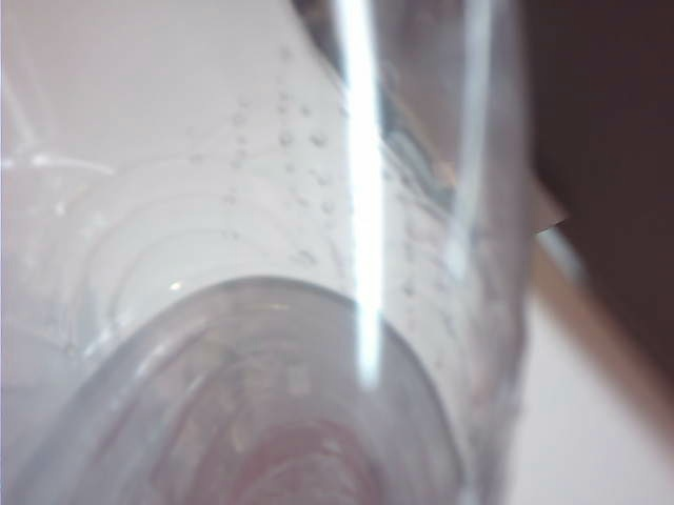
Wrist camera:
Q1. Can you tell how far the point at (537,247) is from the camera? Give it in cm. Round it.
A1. About 57 centimetres from the camera.

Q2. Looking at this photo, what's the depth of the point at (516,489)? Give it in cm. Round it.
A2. Roughly 36 centimetres from the viewpoint.

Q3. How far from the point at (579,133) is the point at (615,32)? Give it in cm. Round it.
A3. That's roughly 9 centimetres.

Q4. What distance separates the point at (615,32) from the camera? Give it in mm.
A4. Looks like 428 millimetres.

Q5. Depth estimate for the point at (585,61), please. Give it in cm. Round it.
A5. The point at (585,61) sits about 45 centimetres away.

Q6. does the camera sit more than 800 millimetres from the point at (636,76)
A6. no

